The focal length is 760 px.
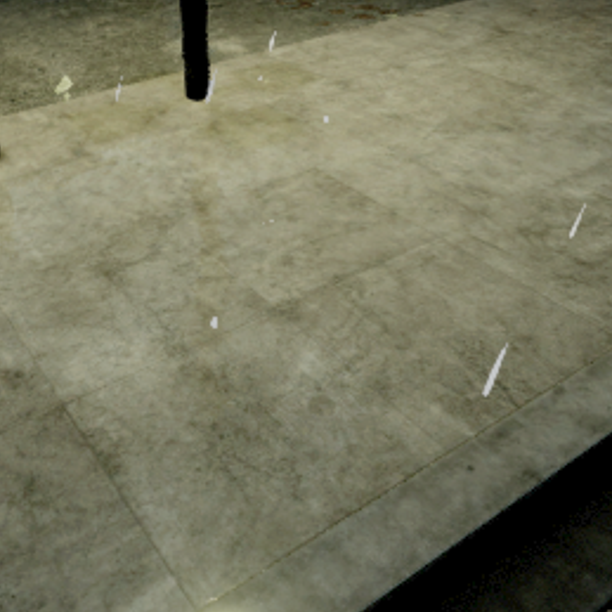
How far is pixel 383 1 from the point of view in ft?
33.2

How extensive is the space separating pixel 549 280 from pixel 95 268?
2709mm

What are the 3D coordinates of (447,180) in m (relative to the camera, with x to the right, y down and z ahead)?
(1.01, -0.95, 5.63)

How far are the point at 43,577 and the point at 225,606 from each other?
2.32ft

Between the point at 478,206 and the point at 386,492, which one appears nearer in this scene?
the point at 386,492

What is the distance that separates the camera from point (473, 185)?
18.3 ft

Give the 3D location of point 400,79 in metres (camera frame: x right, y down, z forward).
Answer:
(0.90, -2.24, 7.30)

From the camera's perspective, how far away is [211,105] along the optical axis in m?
6.72

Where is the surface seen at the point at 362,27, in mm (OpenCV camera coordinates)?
(658, -3305, 8668)

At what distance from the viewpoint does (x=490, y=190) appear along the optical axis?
18.1ft

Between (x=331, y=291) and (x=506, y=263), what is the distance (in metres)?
1.11

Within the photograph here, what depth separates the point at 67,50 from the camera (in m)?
8.38

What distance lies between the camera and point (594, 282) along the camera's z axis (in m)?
4.66

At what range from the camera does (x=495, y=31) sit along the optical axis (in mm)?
8523

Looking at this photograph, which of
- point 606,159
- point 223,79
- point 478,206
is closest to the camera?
point 478,206

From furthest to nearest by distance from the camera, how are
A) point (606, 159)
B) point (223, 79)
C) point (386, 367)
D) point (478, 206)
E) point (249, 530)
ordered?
point (223, 79) → point (606, 159) → point (478, 206) → point (386, 367) → point (249, 530)

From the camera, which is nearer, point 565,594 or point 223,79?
point 565,594

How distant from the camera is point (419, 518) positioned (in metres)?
3.27

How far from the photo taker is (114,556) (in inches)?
120

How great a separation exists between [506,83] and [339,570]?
5.48 meters

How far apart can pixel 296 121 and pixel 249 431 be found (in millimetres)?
3576

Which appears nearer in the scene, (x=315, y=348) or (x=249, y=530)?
(x=249, y=530)

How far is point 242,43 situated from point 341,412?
20.1 feet
